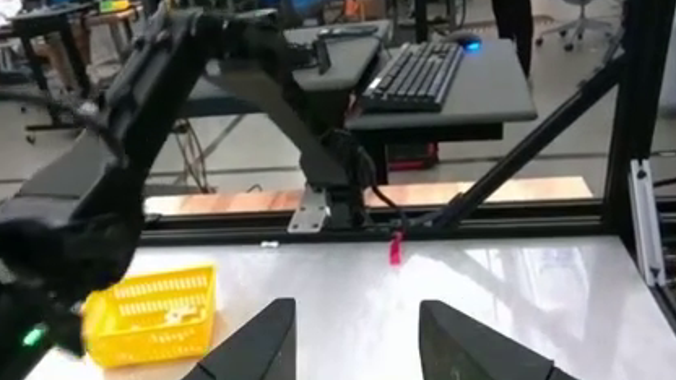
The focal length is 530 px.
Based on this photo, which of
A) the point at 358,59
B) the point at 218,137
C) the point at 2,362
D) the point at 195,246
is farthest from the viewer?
the point at 218,137

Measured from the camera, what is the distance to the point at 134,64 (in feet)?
1.255

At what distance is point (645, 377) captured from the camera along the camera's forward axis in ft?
1.593

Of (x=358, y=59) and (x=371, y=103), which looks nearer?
(x=371, y=103)

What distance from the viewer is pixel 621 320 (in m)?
0.556

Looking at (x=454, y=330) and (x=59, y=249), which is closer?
(x=454, y=330)

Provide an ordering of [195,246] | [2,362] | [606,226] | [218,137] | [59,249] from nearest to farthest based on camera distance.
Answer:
1. [2,362]
2. [59,249]
3. [606,226]
4. [195,246]
5. [218,137]

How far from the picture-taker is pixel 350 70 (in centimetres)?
109.0

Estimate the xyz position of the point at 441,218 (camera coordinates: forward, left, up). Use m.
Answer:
(0.731, -0.140, -0.040)

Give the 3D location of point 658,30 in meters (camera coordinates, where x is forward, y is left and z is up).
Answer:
(0.583, -0.338, 0.168)

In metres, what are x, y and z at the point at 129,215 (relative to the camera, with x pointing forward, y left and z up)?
(0.324, 0.132, -0.016)

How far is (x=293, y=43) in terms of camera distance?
121.1cm

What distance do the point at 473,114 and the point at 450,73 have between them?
0.207 meters

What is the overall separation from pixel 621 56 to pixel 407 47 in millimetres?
785

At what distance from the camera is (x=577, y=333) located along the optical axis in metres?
0.545

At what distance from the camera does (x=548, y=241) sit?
0.705 m

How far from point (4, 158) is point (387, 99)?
394.8 centimetres

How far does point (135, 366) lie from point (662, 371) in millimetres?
538

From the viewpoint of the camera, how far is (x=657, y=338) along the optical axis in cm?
52.9

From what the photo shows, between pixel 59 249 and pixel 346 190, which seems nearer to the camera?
pixel 59 249

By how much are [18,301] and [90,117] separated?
128mm

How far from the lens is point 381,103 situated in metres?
1.045

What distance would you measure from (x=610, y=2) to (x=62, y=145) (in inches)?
188.56
